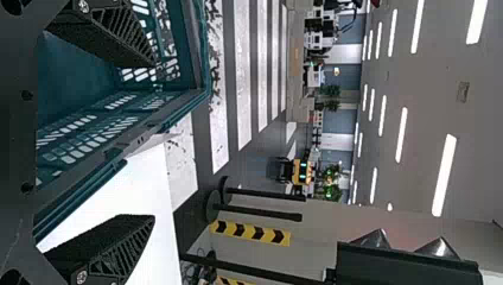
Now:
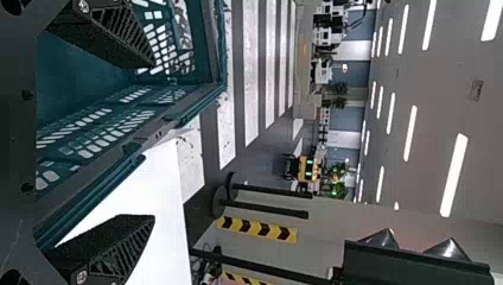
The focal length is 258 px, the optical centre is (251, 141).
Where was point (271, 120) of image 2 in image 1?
[264, 124]
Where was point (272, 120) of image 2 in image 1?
[265, 124]
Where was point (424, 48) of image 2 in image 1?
[412, 51]
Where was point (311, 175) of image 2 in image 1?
[305, 177]
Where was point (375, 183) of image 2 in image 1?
[368, 185]
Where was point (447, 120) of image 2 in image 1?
[437, 121]
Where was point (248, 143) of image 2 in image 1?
[241, 147]
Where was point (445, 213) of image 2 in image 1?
[436, 212]
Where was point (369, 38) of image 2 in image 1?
[360, 42]
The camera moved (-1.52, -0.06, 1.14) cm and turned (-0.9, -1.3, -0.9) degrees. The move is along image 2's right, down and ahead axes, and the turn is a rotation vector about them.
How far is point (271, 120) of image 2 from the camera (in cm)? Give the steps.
Match in image 1: (264, 124)
Lens distortion: small
With the camera's turn undone = (264, 124) rotated by (0.9, 1.3, 0.9) degrees = (270, 120)
Parallax in x = 270 - 271 = -1 px, too small to triangulate
Depth: about 435.6 cm
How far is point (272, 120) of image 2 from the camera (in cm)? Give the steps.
Match in image 1: (265, 124)
Lens distortion: small
With the camera's turn undone = (265, 124) rotated by (0.9, 1.3, 0.9) degrees = (271, 120)
Parallax in x = 271 - 272 = -1 px, too small to triangulate
Depth: about 441.6 cm
